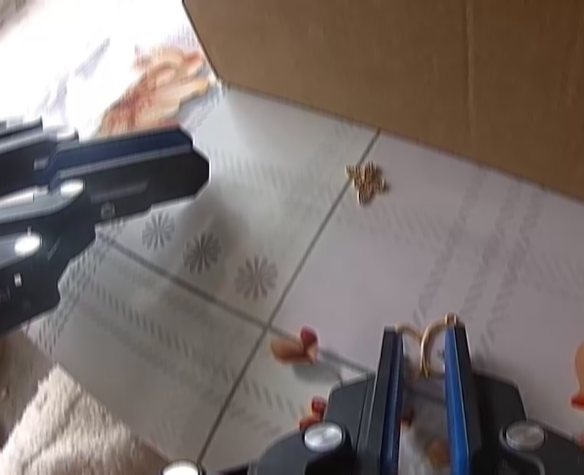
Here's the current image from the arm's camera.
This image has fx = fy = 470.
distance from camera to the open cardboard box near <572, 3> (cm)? around 7.6 centimetres
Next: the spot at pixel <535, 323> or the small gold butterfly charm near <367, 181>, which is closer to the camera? the spot at pixel <535, 323>
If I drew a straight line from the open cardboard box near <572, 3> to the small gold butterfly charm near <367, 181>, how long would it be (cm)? around 9.2 centimetres
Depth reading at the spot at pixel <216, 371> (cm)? around 14.1 centimetres
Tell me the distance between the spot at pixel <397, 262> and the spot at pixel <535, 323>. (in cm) around 4.5 centimetres
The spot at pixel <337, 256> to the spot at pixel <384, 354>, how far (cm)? around 4.8 centimetres
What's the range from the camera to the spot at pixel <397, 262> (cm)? around 14.0 centimetres
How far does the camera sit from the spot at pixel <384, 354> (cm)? around 10.5 centimetres
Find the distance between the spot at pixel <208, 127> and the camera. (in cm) around 19.8 centimetres
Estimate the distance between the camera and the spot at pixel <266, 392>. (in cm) around 13.3 centimetres
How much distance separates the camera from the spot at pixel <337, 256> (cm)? around 14.8 centimetres
